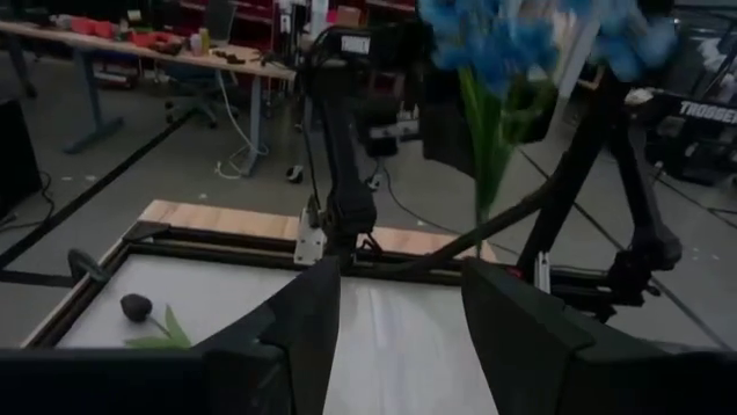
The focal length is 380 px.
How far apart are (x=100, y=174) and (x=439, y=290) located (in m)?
2.666

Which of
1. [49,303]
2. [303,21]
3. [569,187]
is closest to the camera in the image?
[569,187]

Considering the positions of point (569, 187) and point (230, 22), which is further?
point (230, 22)

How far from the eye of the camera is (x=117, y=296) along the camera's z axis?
57.3 cm

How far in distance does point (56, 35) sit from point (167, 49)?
0.644 metres

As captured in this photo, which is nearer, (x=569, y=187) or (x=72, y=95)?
(x=569, y=187)

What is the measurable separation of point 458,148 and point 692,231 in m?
4.041

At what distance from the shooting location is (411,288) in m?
0.707

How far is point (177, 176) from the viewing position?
2.643 m

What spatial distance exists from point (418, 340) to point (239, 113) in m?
3.287

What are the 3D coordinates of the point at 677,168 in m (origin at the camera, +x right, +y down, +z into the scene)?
(3.672, -0.460, 4.391)

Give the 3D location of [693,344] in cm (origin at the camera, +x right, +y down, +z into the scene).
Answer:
(175.2, 74.1, 198.2)

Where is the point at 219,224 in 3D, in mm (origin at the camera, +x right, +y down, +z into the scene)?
(-306, 35, 770)

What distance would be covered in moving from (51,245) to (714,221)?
516.1 centimetres

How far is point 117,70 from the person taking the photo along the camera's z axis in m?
4.217

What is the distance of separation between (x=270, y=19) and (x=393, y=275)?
3.504 meters

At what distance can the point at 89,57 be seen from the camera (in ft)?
9.079

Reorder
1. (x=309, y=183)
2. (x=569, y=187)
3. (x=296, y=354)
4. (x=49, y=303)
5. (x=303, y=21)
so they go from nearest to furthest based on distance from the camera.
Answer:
(x=296, y=354) → (x=569, y=187) → (x=49, y=303) → (x=303, y=21) → (x=309, y=183)

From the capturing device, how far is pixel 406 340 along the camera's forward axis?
0.595 m

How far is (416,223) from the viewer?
2656 millimetres

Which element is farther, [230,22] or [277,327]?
[230,22]

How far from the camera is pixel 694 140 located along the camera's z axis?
13.832ft

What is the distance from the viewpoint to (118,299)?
567 mm
